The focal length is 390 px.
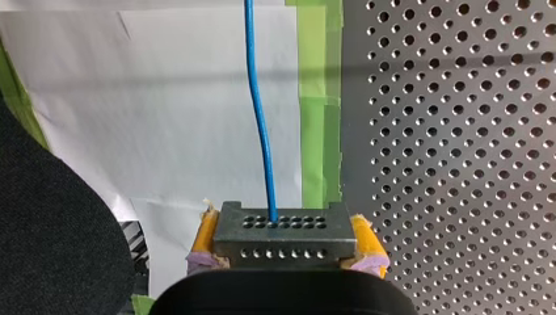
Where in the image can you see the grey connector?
[283, 242]

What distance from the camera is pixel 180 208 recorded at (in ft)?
1.75

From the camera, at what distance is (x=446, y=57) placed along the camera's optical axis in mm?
323

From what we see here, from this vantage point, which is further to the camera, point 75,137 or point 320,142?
point 75,137

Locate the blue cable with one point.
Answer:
[260,125]

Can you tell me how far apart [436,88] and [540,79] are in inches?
3.01

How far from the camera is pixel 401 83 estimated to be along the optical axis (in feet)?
1.13

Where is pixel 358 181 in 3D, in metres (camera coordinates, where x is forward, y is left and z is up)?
(0.400, -0.080, -0.013)

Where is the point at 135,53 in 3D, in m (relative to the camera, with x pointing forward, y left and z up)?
(0.430, 0.156, 0.125)

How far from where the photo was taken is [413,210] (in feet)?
1.29

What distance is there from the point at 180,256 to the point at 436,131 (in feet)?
1.29

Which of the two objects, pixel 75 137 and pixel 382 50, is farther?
pixel 75 137

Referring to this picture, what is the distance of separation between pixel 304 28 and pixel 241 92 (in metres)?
0.10

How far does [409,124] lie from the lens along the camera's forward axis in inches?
14.06

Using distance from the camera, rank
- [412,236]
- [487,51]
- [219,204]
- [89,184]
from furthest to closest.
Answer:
[89,184]
[219,204]
[412,236]
[487,51]

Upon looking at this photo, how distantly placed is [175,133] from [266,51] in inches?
6.41

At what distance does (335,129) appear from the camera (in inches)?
15.11

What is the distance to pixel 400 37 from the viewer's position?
0.33 metres

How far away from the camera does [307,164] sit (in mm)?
411
